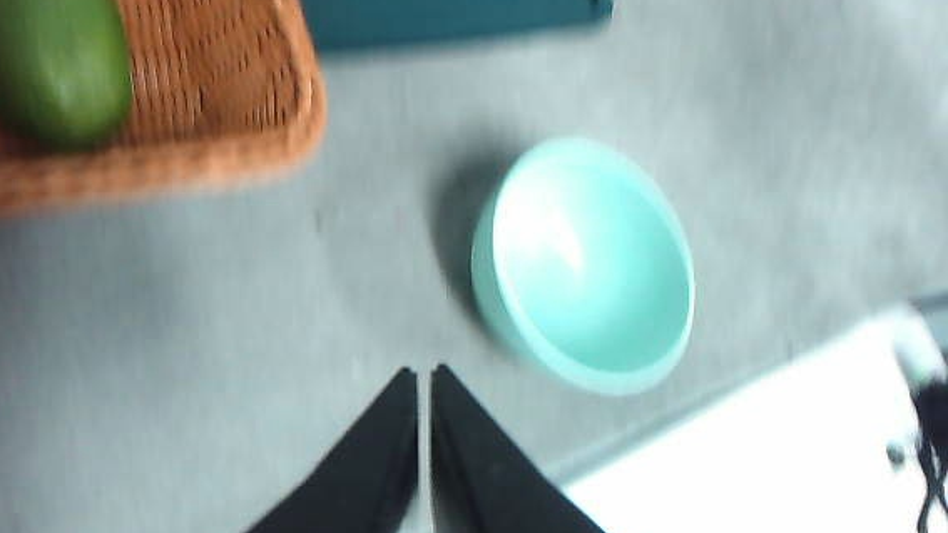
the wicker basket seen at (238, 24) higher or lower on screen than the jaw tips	higher
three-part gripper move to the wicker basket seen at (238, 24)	82 mm left, 30 mm up, 231 mm forward
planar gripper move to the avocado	129 mm left, 28 mm up
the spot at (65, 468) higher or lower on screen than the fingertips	lower
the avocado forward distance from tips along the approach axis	161 mm
